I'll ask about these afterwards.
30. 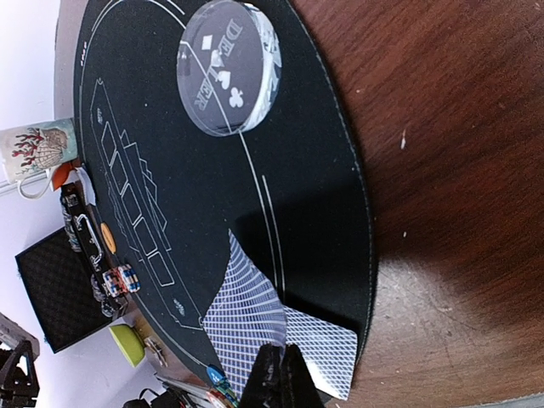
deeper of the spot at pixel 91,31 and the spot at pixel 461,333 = The spot at pixel 91,31.
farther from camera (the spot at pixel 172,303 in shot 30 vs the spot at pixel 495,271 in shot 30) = The spot at pixel 172,303 in shot 30.
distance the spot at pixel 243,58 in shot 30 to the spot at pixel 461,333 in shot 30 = 137 mm.
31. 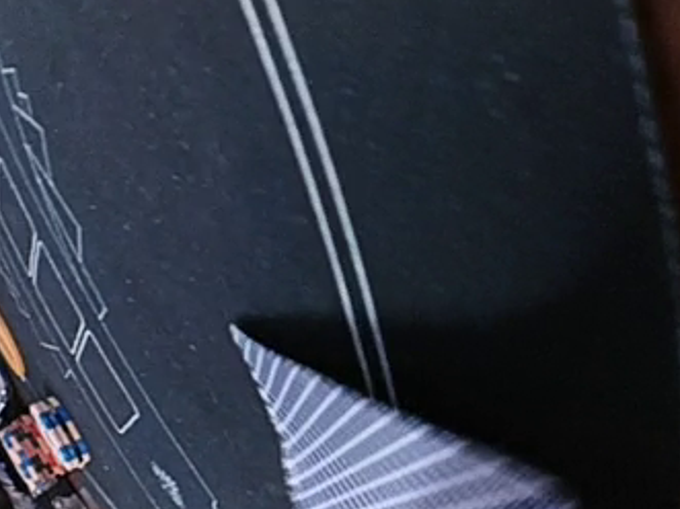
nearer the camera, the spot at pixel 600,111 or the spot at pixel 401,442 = The spot at pixel 600,111.
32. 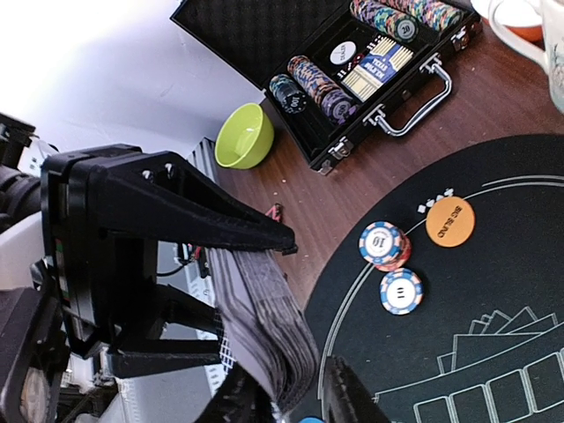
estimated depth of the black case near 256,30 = 432 mm.
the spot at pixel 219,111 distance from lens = 606 mm.
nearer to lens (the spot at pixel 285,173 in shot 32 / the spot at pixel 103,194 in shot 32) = The spot at pixel 103,194 in shot 32.
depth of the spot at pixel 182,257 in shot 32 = 553 mm.
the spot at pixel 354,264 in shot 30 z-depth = 108 mm.
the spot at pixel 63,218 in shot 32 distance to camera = 94 mm.
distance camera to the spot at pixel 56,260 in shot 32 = 98 mm.
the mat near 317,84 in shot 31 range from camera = 87 mm.
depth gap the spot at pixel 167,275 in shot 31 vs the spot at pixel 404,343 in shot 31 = 54 mm.
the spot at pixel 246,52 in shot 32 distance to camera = 451 mm.
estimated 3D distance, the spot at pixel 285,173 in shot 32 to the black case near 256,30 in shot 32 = 247 mm.
